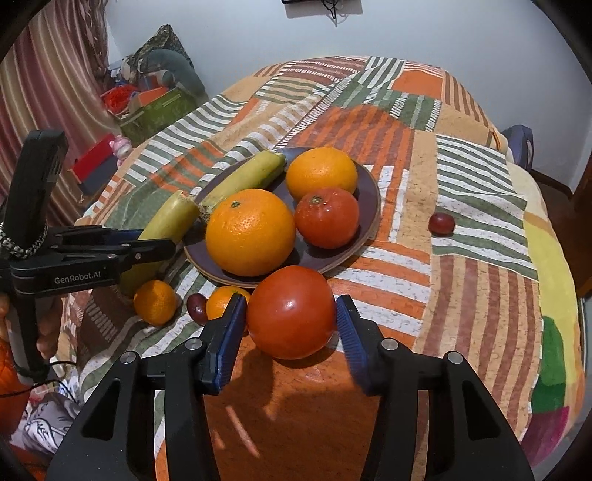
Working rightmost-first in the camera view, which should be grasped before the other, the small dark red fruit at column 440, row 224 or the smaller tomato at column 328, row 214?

The small dark red fruit.

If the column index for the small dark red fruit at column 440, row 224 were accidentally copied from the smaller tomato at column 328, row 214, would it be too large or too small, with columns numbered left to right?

Too small.

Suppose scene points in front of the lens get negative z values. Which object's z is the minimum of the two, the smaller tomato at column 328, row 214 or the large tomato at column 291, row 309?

The smaller tomato.

